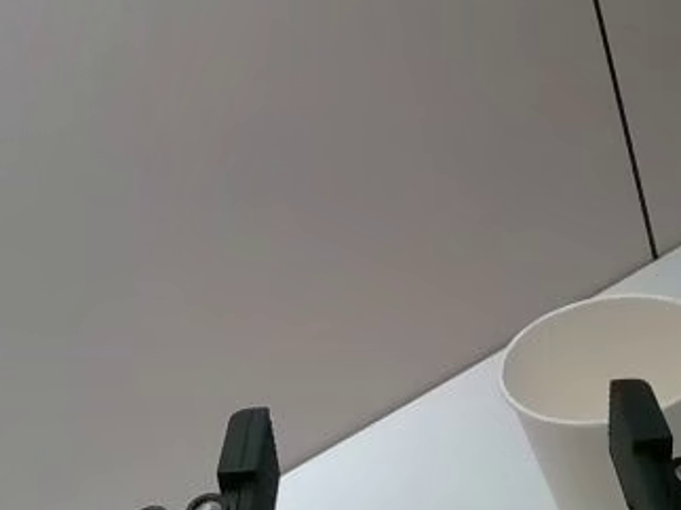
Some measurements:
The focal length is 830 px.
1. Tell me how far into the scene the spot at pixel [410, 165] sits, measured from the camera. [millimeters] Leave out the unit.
507
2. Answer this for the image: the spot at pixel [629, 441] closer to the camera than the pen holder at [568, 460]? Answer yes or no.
Yes
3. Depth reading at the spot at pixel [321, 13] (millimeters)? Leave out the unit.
461
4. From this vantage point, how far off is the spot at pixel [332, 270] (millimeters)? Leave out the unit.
505
